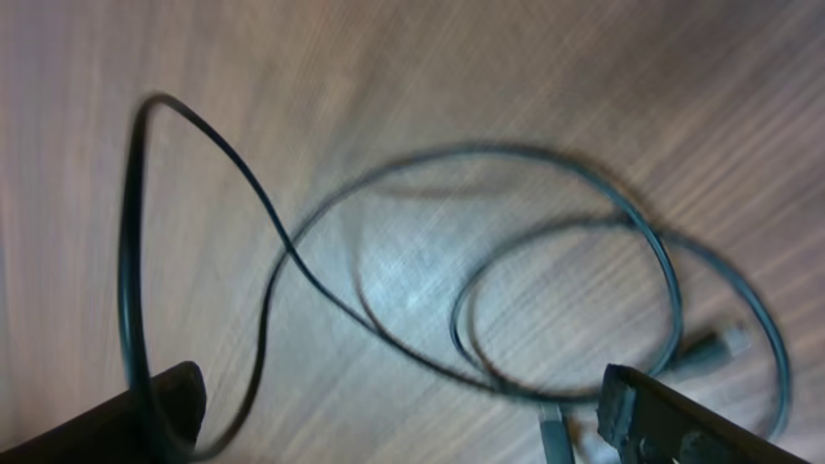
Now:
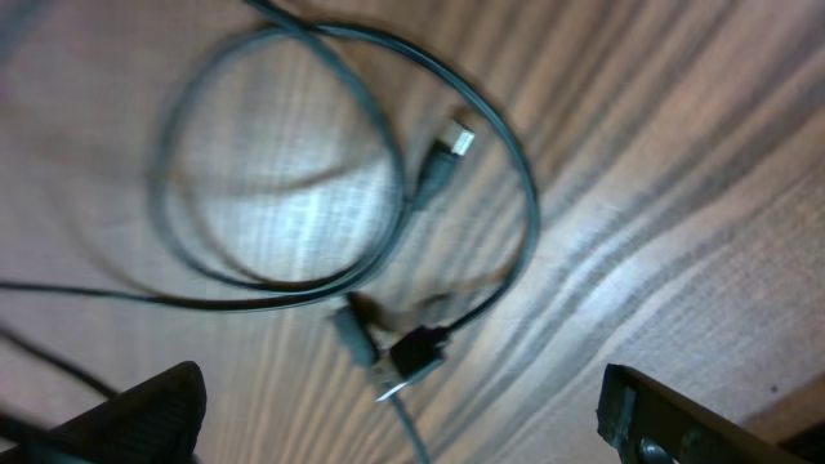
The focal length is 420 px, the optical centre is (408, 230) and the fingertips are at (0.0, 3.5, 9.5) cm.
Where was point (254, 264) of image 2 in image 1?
[497, 357]
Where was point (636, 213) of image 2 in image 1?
out of view
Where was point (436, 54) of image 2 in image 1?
[747, 282]
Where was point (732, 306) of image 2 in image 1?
out of view
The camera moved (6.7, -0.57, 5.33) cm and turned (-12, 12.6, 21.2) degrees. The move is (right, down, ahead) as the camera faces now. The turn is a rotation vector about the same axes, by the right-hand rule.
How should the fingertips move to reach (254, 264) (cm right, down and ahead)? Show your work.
In image 1: (497, 357)
Lens distortion: small
Without the rotation = (497, 357) rotated by (12, -12.6, -21.2) degrees = (425, 243)
Disparity in x = 425 − 254 = 171 px
Pixels from centre = 425 − 408 = 17 px
Depth = (focal length × move right − pixels from centre × move ahead) / disparity = (420 × 6.7 − 17 × 5.33) / 171 = (2814 − 90.61) / 171 = 2723.39 / 171 = 15.9 cm
Right of the camera = (x − centre x) × depth / focal length = (254 − 408) × 15.9 / 420 = -5.8 cm
Down from the camera = (y − centre y) × depth / focal length = (264 − 230) × 15.9 / 420 = 1.3 cm
From the fingertips = (right, down, depth) − fingertips = (-5.8, 1.3, 15.9) − (0.0, 3.5, 9.5) = (-5.8, -2.2, 6.4) cm
Between the fingers? no
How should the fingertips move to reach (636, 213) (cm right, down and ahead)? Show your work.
In image 1: out of view, so can't triangulate
Depth by eye ≈ 11.6 cm
Right of the camera = (x − centre x) × depth / focal length = (636 − 408) × 11.6 / 420 = 6.3 cm
Down from the camera = (y − centre y) × depth / focal length = (213 − 230) × 11.6 / 420 = -0.5 cm
From the fingertips = (right, down, depth) − fingertips = (6.3, -0.5, 11.6) − (0.0, 3.5, 9.5) = (6.3, -4.0, 2.1) cm
Between the fingers? no
